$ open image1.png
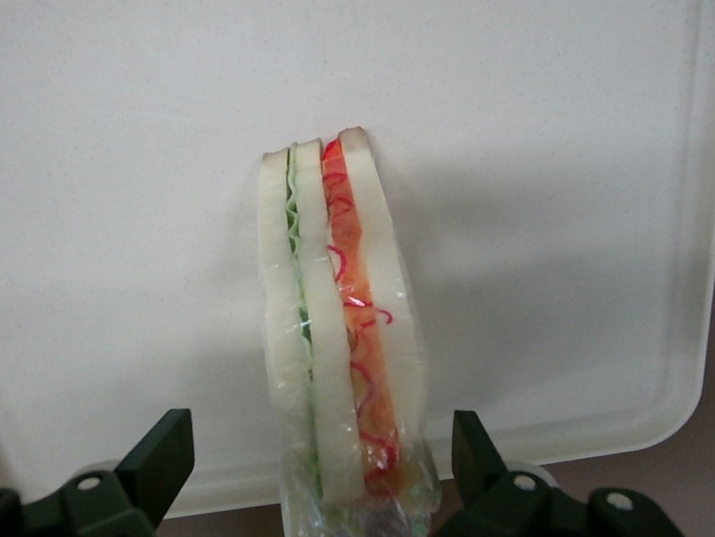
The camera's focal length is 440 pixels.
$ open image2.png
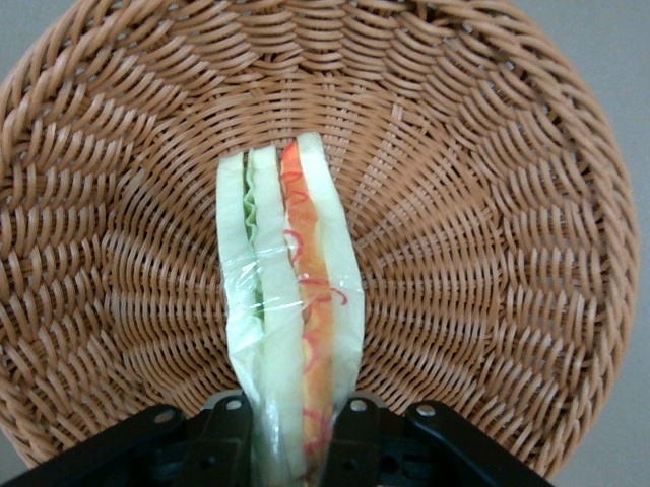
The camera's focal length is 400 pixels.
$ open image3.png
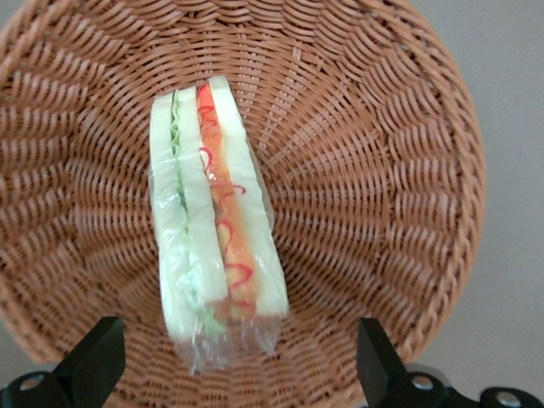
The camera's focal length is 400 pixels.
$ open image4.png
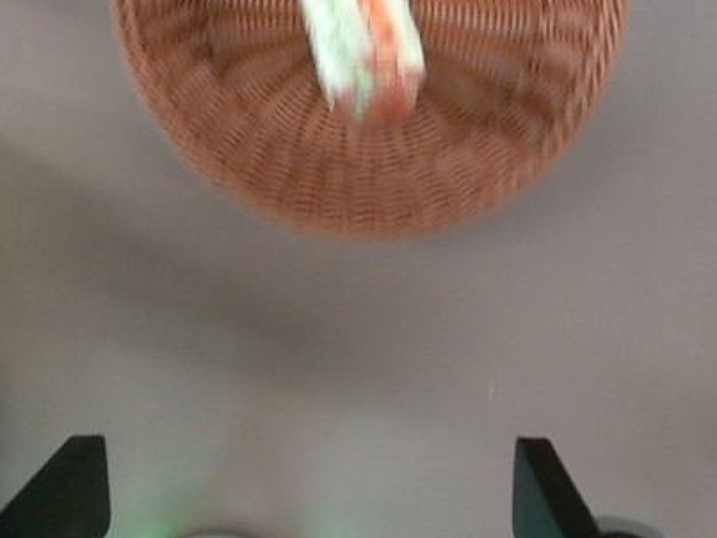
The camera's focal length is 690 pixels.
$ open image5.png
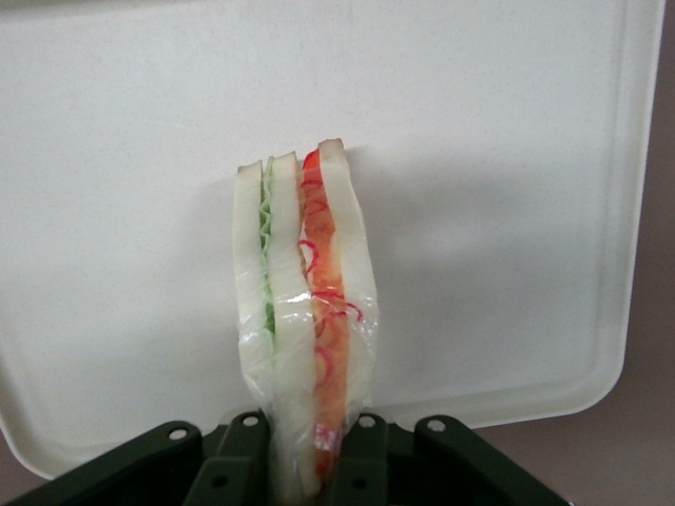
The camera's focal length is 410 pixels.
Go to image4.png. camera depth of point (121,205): 51.9 cm.
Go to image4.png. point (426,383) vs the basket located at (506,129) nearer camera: The basket located at (506,129).
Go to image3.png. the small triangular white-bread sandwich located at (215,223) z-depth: 16.9 cm.
